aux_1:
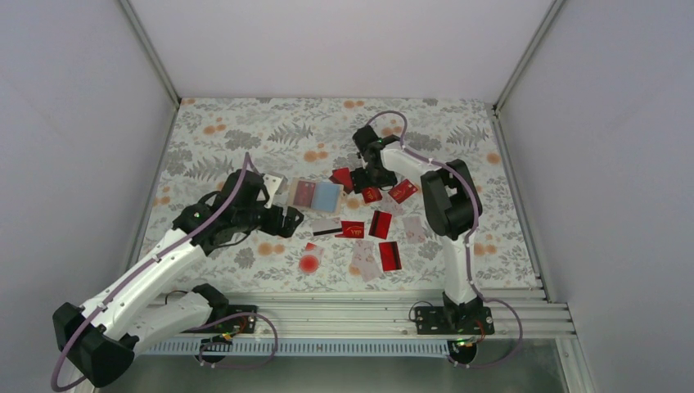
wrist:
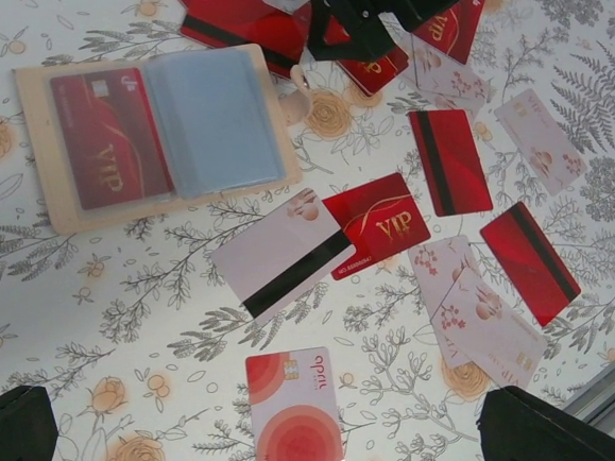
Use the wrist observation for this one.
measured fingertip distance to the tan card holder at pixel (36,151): 23.1 cm
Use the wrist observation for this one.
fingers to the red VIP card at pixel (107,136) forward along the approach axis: 20.5 cm
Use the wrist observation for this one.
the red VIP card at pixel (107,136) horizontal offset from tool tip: left: 9.6 cm
